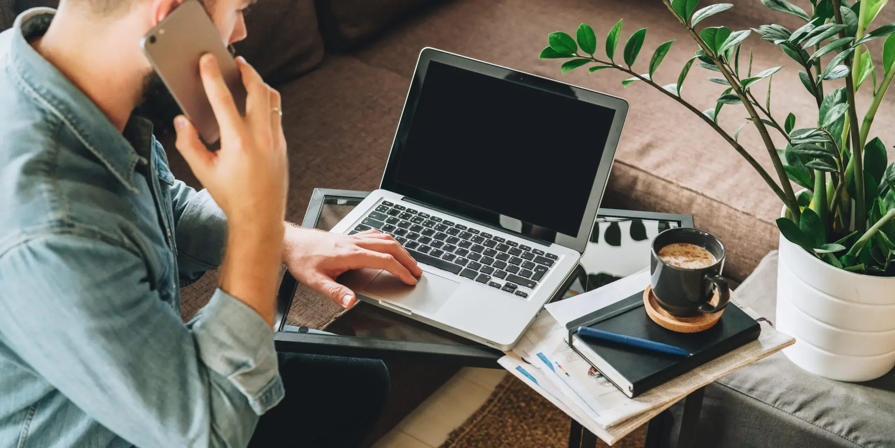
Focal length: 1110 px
The black notebook sits 125 centimeters from the camera.
The estimated depth of the black coffee mug from the camera is 126 centimeters.
From the viewpoint of this photo, the point at (390, 277) is 141 centimeters away.
The scene depth at the silver laptop is 152 centimeters.
In camera coordinates, the laptop keyboard has a depth of 147 centimeters.
The point at (477, 280) has a depth from the camera of 141 centimeters.
